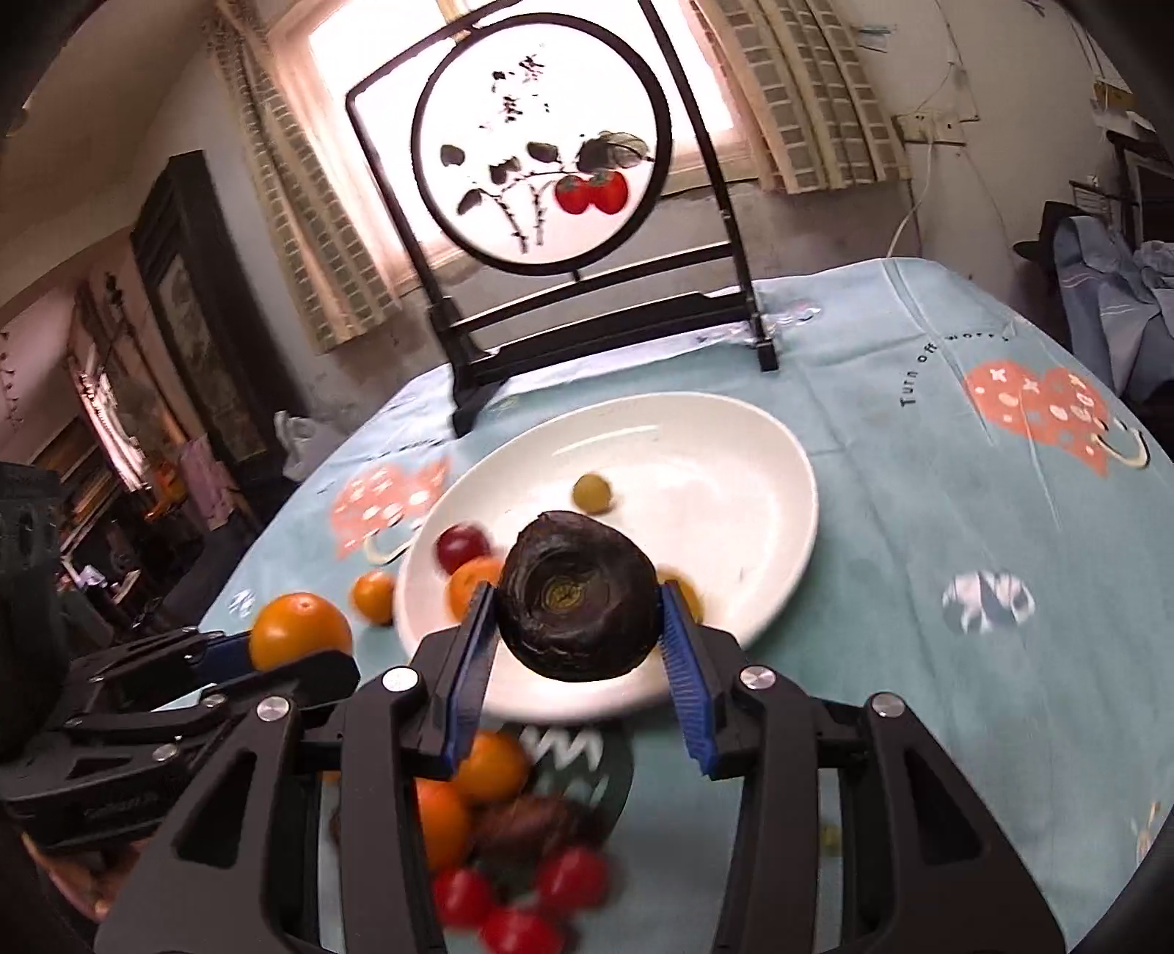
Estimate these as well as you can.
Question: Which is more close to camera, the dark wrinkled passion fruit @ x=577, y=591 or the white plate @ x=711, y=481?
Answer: Pretty sure it's the dark wrinkled passion fruit.

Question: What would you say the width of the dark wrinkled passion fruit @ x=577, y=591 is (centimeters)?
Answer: Around 4.1 centimeters, I'd say.

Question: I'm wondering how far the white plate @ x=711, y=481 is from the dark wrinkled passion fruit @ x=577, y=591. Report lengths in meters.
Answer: Roughly 0.192 meters.

